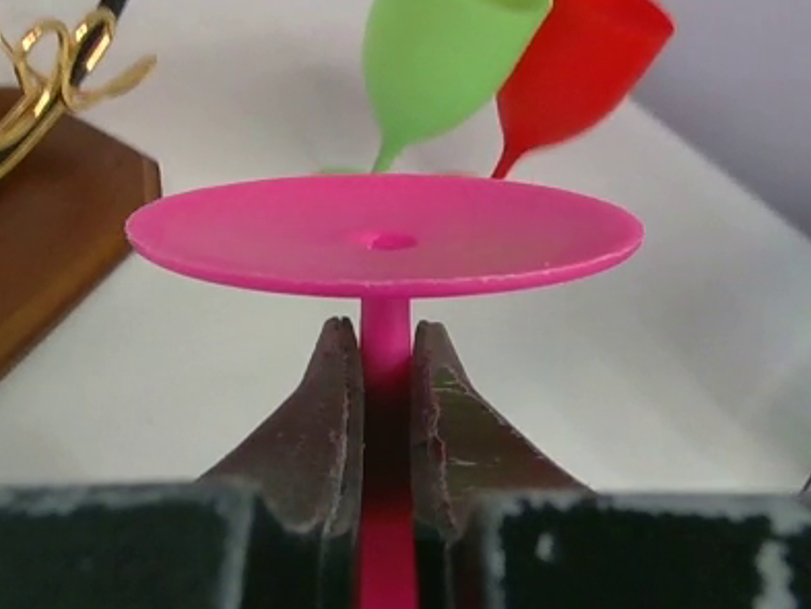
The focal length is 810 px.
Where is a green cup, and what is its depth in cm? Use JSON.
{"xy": [461, 7], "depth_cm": 36.0}
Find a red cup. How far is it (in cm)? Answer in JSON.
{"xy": [607, 31], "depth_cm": 40.8}
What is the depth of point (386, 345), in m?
0.113
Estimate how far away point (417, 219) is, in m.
0.129
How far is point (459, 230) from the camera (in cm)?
12.3
